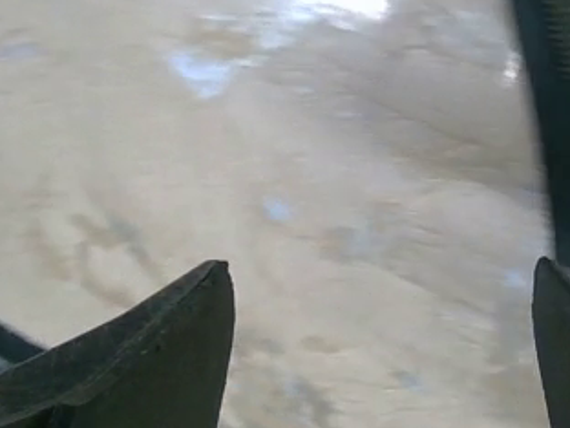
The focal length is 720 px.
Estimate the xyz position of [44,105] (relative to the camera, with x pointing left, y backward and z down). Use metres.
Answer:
(0.078, -0.248, -0.036)

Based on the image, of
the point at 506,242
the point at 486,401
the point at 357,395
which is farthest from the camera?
the point at 357,395

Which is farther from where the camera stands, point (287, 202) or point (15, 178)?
point (15, 178)

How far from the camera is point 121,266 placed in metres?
0.265

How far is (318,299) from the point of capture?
0.232 meters

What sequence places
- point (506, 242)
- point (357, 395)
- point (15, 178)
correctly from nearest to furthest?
point (506, 242), point (357, 395), point (15, 178)

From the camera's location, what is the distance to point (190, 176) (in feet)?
0.767

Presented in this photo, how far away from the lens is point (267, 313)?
0.245 metres

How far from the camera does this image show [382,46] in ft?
0.613

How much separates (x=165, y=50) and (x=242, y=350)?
0.106 metres

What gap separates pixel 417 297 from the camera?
216mm

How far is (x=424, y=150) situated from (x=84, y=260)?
0.138 meters

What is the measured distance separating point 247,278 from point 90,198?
6.2 centimetres

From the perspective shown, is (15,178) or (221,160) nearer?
(221,160)

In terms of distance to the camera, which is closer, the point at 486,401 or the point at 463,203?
the point at 463,203

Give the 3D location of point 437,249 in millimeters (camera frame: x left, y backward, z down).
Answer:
(-44, -206, 10)

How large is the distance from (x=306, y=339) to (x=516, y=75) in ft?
0.374

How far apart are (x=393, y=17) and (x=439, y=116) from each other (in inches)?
1.12

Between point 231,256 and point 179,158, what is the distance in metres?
0.036

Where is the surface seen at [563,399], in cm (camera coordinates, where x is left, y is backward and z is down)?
(-4.7, -11.8, 3.2)

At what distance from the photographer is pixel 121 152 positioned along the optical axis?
0.242m

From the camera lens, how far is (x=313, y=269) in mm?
229

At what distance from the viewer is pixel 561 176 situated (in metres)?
0.180
